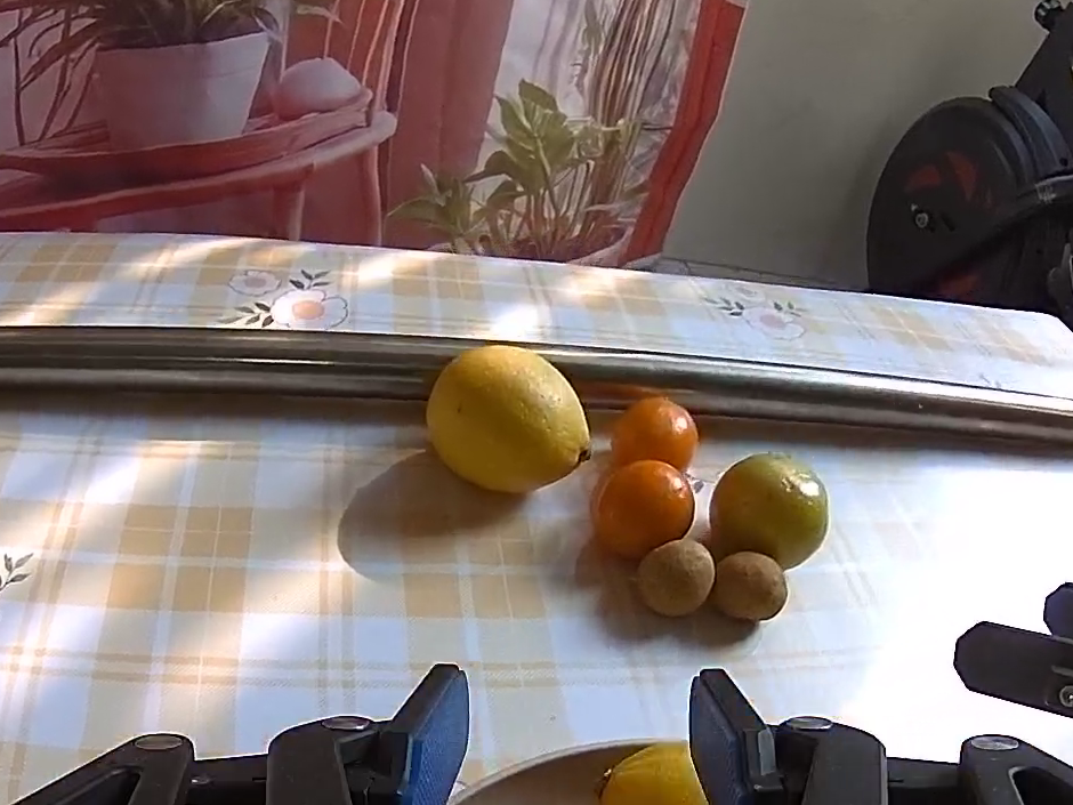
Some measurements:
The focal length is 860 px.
A vertical line sweeps across the photo from left to right. Which does it reach last, the small brown fruit located at (676, 574) or the yellow-green round fruit located at (505, 419)?
The small brown fruit
If you cropped rows off the top of the photo one at a time, which of the yellow-green round fruit located at (505, 419) or the small brown fruit located at (676, 574) would disappear first?
The yellow-green round fruit
Turn the image a quarter turn anticlockwise: which of the yellow-green round fruit located at (505, 419) or the small brown fruit located at (676, 574) is then nearer the left-hand edge?
The yellow-green round fruit
Which of the yellow-green round fruit located at (505, 419) or the small brown fruit located at (676, 574) would a compact lightbox less easily hold for photographing?
The yellow-green round fruit
If the arm adds an item to the left end of the row formed by the yellow-green round fruit located at (505, 419) and the small brown fruit located at (676, 574), which one does it go next to, the yellow-green round fruit located at (505, 419) or the small brown fruit located at (676, 574)?
The yellow-green round fruit
